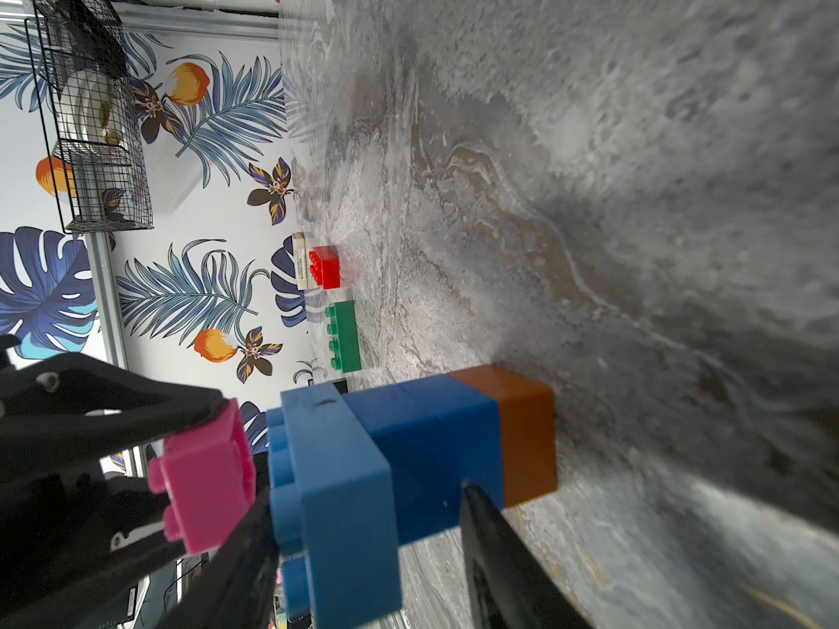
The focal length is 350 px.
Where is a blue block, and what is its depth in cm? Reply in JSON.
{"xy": [332, 505], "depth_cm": 6.6}
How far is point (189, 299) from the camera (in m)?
0.742
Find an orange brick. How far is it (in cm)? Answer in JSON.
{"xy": [524, 398], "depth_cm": 10.0}
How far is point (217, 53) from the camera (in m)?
0.719
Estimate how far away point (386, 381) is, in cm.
26.1
